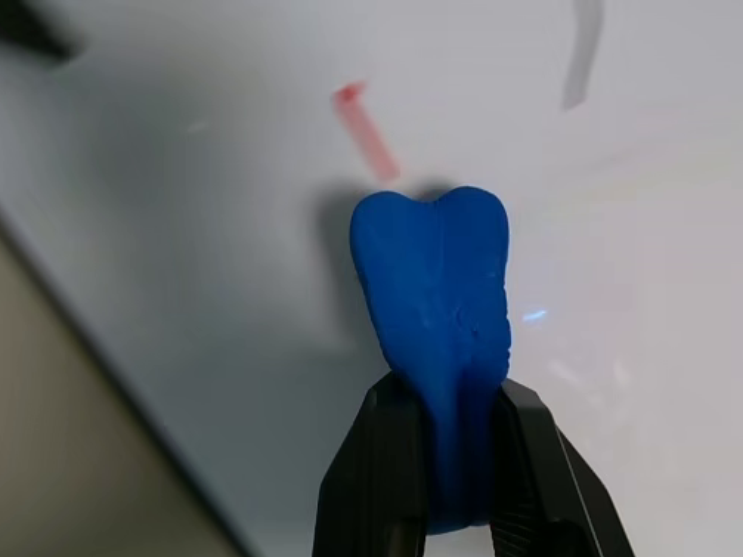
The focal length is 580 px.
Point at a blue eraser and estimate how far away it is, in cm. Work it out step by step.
Pixel: (429, 259)
Edge pixels: (427, 202), (449, 530)
Size in the image = √((449 − 427)² + (530 − 202)²) = 329 px
Actual size ≈ 6.7 cm
Distance from the camera = focal length × actual size / size in the image = 580 × 6.7 / 329 = 11.8 cm
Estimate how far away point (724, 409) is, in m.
0.169
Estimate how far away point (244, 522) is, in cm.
18.0
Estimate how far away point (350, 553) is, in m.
0.080
